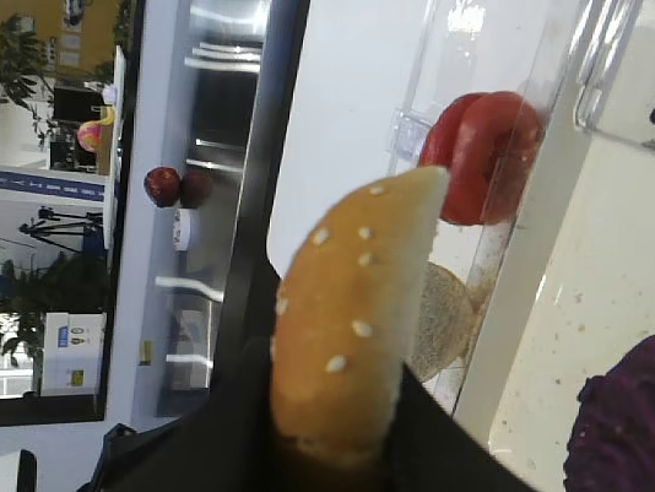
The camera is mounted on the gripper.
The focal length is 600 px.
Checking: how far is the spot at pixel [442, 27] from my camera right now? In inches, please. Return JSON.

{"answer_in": 18.2}

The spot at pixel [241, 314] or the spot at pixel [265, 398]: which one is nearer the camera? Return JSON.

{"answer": "spot at pixel [265, 398]"}

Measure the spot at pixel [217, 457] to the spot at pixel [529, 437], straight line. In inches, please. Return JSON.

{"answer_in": 12.5}

